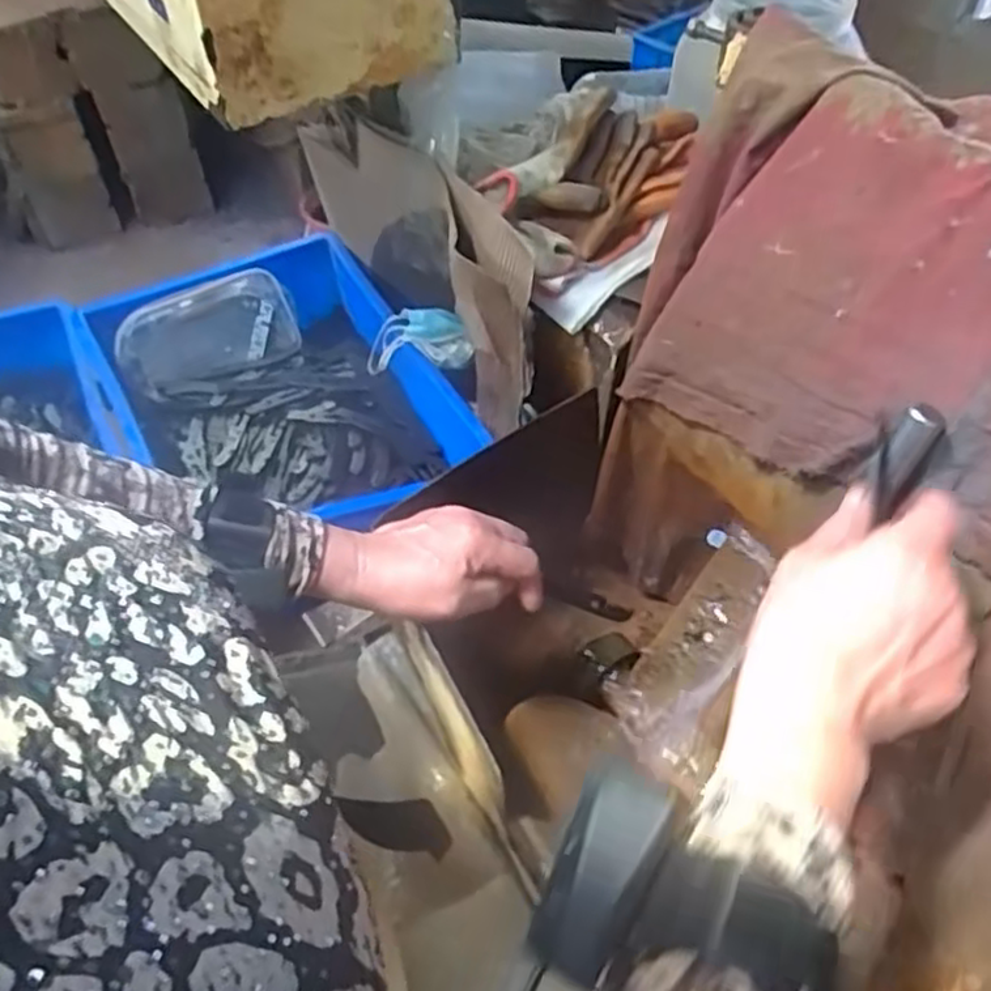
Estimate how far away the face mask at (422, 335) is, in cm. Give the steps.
Edges: (369, 352), (473, 350)
True size ≈ 10.7 cm
Apparent size = √((473 − 369)² + (352 − 350)²) = 104 px
Focal length ≈ 840 px
Distance from the camera = focal length × true size / apparent size = 840 × 10.7 / 104 = 86.4 cm
